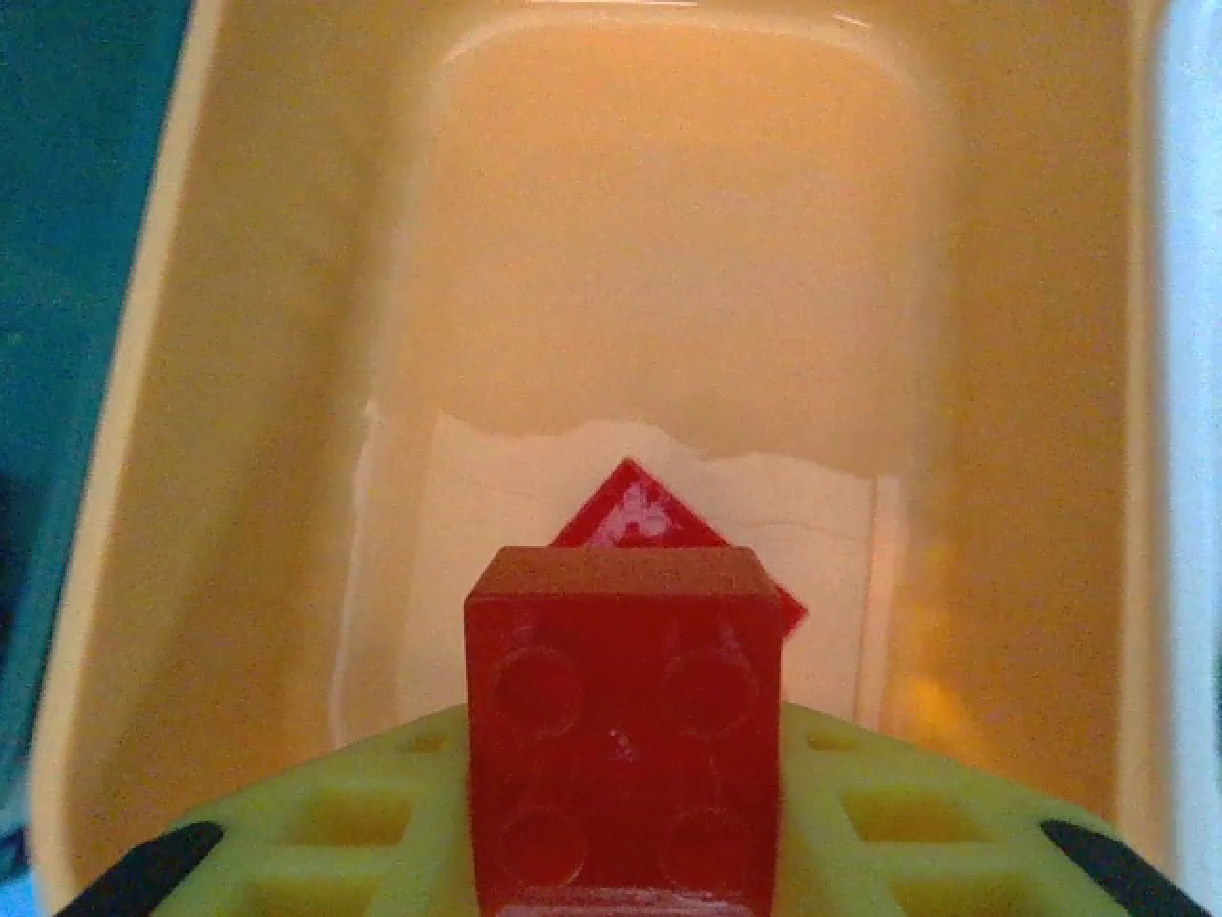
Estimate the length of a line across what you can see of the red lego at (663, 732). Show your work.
Real span ≈ 2.9 cm
Opposite edges: (470, 732), (778, 732)
Span in the image = 778 - 470 = 308 px
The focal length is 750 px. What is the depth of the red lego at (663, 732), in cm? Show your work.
Depth = focal length × real span / span in the image = 750 × 2.9 / 308 = 7.1 cm
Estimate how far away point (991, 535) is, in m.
0.14
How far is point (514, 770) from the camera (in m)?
0.07
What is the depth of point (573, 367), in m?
0.18
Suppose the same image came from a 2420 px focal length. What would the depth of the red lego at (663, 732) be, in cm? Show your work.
Depth = focal length × real span / span in the image = 2420 × 2.9 / 308 = 22.8 cm
